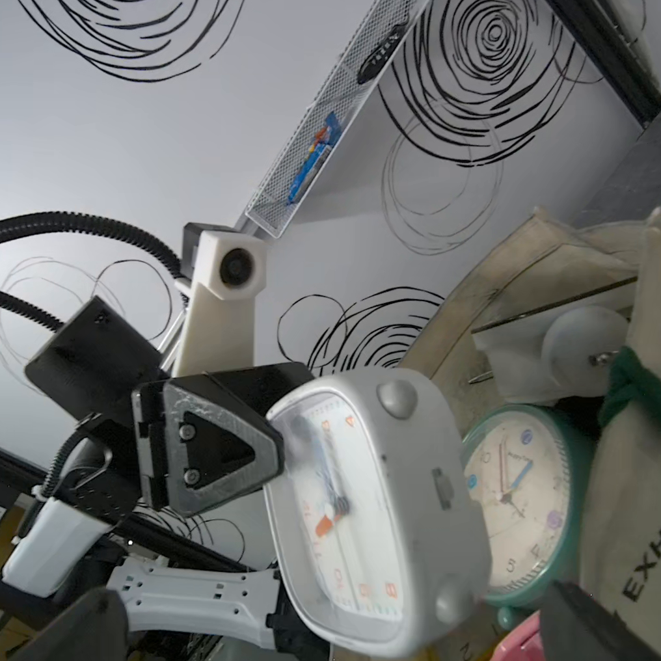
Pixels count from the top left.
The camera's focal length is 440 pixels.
Straight-line range from the fingertips to the teal round clock at 525,453: 239mm.
Taken left-right from the claw, the white alarm clock at 373,512 is located 12mm right.
The remaining forward travel before the fingers are even with the white alarm clock at 373,512 is 44mm.
